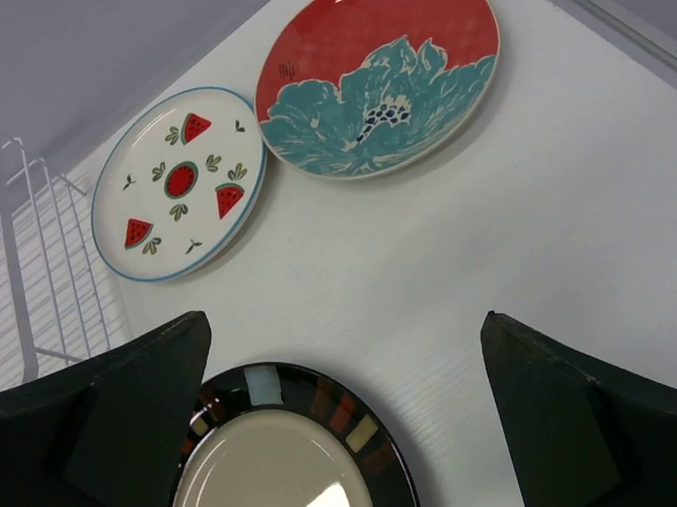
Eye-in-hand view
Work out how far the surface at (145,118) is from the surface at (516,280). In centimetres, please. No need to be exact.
41 centimetres
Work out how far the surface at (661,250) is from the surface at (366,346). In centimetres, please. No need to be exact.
20 centimetres
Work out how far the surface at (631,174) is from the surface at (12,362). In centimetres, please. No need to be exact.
58 centimetres
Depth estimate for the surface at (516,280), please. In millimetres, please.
301 millimetres
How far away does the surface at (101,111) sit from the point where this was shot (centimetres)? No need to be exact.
54 centimetres
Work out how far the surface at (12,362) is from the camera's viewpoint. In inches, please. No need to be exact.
18 inches
